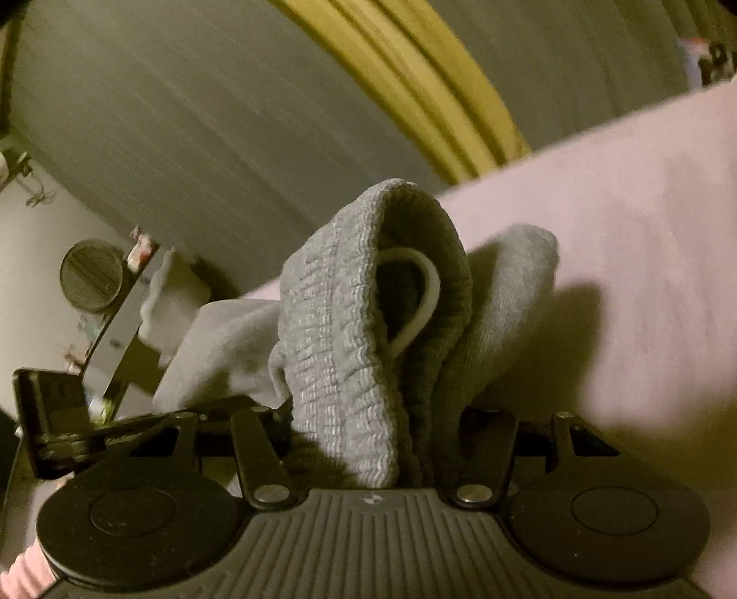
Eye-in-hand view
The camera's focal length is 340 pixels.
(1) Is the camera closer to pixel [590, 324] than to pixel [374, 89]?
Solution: Yes.
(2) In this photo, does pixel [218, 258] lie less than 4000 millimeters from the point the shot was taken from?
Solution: Yes.
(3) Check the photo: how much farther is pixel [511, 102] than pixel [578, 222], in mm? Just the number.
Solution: 592
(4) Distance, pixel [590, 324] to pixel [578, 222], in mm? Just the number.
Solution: 101
